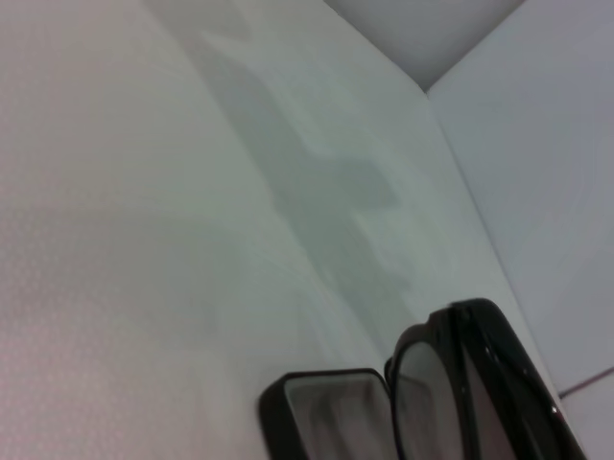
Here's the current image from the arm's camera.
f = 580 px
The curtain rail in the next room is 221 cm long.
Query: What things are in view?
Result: A black-edged gripper, a pale surface with shadows on it, and plain whitish panels.
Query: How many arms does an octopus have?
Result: An octopus has eight arms.
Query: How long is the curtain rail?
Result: The curtain rail is 221 cm long.
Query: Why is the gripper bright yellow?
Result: It isn't; it's black.
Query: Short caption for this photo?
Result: Black gripper over a pale, shadowed surface
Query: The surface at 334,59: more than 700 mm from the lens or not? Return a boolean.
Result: False
